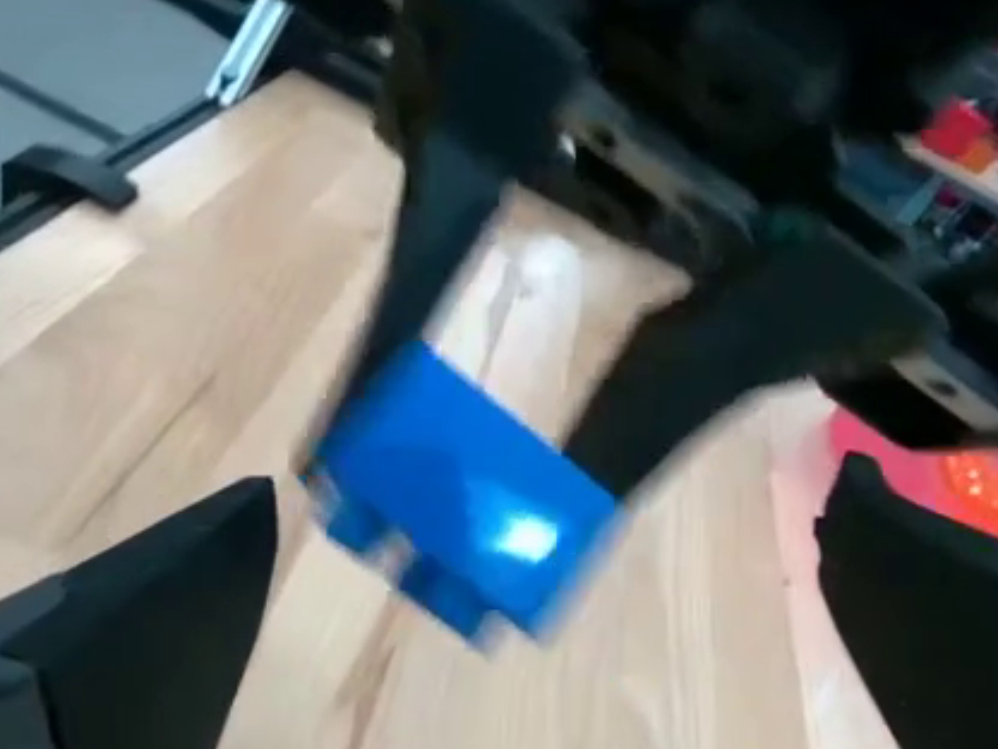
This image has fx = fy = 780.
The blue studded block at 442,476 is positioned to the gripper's left.
